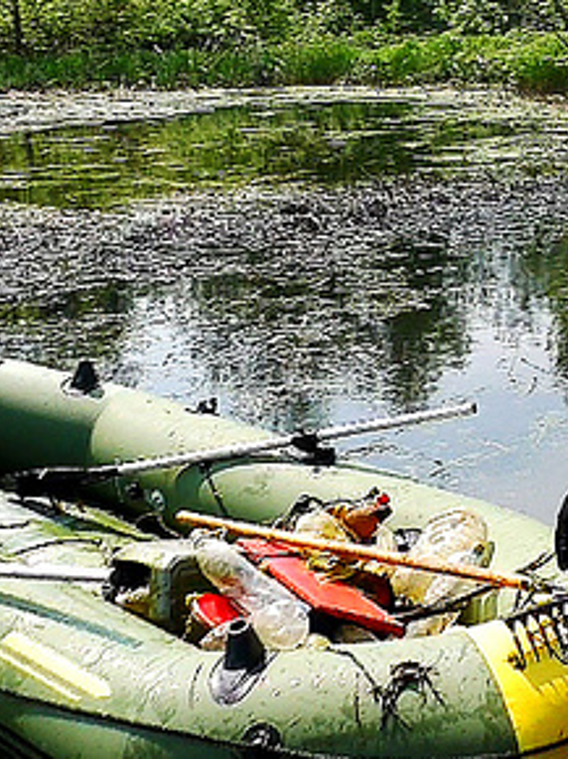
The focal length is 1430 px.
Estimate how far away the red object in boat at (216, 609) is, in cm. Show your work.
Edge pixels: (192, 614), (242, 615)
Physical span ≈ 12.4 cm
Apparent span = √((242 − 192)² + (615 − 614)²) = 50 px
Distance from the camera = focal length × physical span ÷ apparent span = 1430 × 12.4 ÷ 50 = 354.6 cm
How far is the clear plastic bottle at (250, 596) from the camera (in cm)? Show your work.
Edge pixels: (200, 540), (305, 645)
Physical span ≈ 36.3 cm
Apparent span = √((305 − 200)² + (645 − 540)²) = 148 px
Distance from the camera = focal length × physical span ÷ apparent span = 1430 × 36.3 ÷ 148 = 350.7 cm
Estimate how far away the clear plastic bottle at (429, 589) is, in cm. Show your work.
Edge pixels: (484, 519), (406, 637)
Physical span ≈ 36.3 cm
Apparent span = √((484 − 406)² + (637 − 519)²) = 141 px
Distance from the camera = focal length × physical span ÷ apparent span = 1430 × 36.3 ÷ 141 = 368.1 cm
